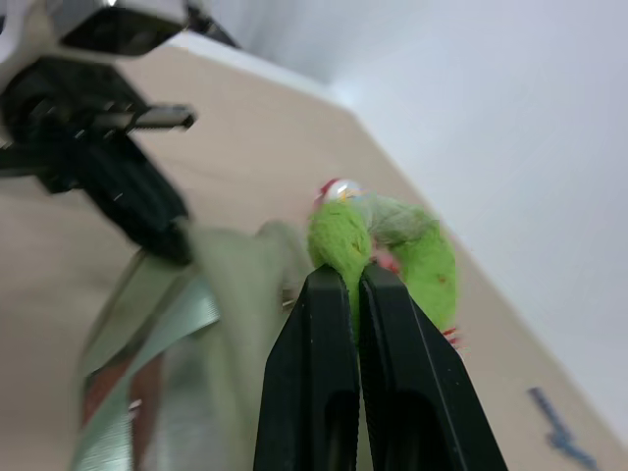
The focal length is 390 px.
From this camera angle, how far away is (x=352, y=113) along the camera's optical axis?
874 millimetres

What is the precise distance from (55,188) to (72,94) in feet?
0.143

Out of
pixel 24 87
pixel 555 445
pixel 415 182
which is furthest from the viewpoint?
pixel 415 182

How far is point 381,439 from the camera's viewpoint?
66 millimetres

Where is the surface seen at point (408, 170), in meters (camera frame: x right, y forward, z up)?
(0.200, 0.774, 0.133)

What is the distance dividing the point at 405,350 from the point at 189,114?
0.621 feet

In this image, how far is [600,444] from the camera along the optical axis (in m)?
0.473

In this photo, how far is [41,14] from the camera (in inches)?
5.71

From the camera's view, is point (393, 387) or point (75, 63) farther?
point (75, 63)

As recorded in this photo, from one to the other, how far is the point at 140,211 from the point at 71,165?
0.036m

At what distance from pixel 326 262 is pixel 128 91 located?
0.470 ft

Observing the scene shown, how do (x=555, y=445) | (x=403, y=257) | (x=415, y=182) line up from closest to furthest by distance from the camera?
(x=403, y=257) → (x=555, y=445) → (x=415, y=182)

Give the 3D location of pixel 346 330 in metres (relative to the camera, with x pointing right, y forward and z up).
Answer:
(0.007, 0.068, -0.016)

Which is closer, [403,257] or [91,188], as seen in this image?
[403,257]

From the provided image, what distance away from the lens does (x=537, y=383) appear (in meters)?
0.505

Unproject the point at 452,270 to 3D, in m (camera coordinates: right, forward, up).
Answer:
(0.046, 0.124, -0.011)

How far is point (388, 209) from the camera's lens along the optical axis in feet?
0.378

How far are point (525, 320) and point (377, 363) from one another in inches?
25.48

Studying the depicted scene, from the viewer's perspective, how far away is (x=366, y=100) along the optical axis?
0.845 metres

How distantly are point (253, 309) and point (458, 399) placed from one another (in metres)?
0.065

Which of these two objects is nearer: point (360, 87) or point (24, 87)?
point (24, 87)

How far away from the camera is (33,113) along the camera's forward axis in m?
0.159

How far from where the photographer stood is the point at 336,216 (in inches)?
3.73
